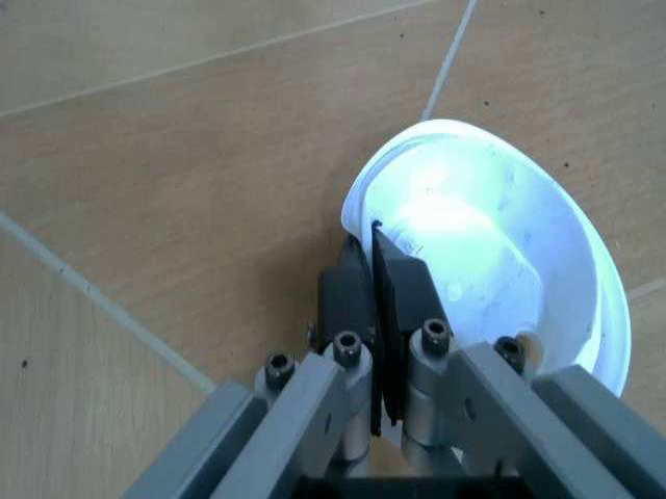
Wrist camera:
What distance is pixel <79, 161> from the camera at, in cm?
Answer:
It's roughly 15.1 centimeters from the lens.
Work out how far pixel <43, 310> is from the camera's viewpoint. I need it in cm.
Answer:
Its depth is about 13.0 centimeters.
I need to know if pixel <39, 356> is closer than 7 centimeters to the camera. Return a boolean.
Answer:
False
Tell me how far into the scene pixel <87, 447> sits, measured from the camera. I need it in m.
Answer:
Its depth is about 0.115 meters.
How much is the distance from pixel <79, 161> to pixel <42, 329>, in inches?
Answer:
It's about 2.3 inches.
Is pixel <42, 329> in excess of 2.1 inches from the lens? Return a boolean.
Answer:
True
